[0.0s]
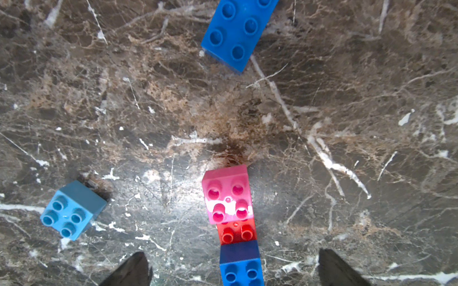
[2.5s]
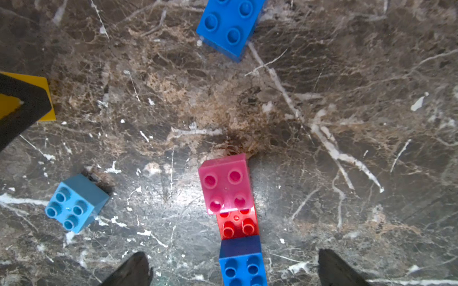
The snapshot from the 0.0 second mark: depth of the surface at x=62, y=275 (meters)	0.192
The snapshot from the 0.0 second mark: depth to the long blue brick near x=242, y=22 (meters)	0.125
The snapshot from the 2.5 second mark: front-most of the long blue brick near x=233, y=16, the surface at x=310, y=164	long blue brick near x=233, y=16
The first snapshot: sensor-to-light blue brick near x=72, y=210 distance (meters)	0.154
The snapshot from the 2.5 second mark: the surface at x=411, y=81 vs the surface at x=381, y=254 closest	surface at x=411, y=81
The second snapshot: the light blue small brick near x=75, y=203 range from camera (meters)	0.155
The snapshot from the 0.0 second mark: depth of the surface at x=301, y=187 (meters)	0.169
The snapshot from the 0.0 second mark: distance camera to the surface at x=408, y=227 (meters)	0.176
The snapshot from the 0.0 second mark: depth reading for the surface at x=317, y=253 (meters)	0.183
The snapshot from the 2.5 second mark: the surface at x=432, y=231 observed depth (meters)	0.159
